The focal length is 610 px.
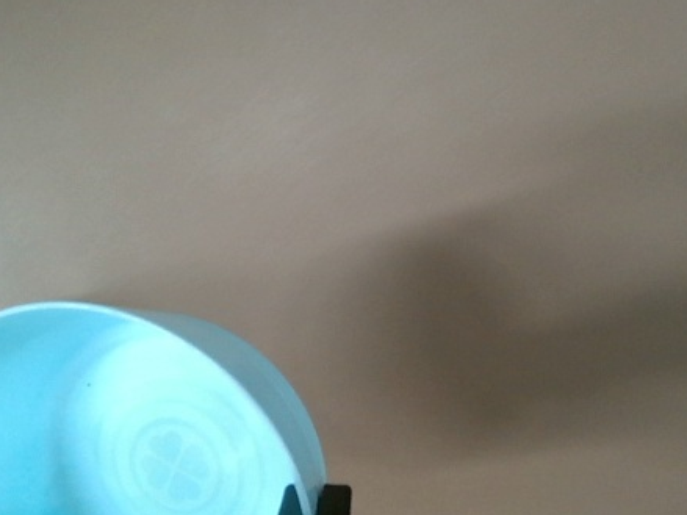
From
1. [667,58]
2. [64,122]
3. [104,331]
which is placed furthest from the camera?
[64,122]

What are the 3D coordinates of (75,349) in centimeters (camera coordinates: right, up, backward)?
(-7.1, -2.5, -16.1)

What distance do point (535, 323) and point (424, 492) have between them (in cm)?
11.3

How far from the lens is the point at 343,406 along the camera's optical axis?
1.050 ft

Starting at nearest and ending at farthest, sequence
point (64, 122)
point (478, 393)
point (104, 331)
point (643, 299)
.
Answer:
point (104, 331), point (643, 299), point (478, 393), point (64, 122)

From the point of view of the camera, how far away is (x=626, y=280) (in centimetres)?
26.0

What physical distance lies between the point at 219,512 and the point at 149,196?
0.664ft

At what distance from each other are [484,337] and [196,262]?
0.513 ft

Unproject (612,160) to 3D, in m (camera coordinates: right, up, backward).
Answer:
(0.112, 0.040, -0.251)

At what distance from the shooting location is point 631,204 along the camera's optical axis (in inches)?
9.94

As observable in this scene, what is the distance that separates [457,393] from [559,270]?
7.9 cm

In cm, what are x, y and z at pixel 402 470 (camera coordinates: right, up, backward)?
(3.2, -11.5, -31.7)

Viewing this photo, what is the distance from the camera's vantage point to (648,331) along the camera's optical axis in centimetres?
26.1

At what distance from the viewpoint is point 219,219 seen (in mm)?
318

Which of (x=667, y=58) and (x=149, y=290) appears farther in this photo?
(x=149, y=290)

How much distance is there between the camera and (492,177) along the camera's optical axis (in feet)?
0.881

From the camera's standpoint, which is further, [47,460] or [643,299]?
[643,299]

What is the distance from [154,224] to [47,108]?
8.5cm

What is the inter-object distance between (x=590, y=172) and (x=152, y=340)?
190 millimetres

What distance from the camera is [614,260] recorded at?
0.260 meters

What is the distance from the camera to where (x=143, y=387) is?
166 millimetres

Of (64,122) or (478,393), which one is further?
(64,122)

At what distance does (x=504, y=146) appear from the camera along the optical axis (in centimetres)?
26.4
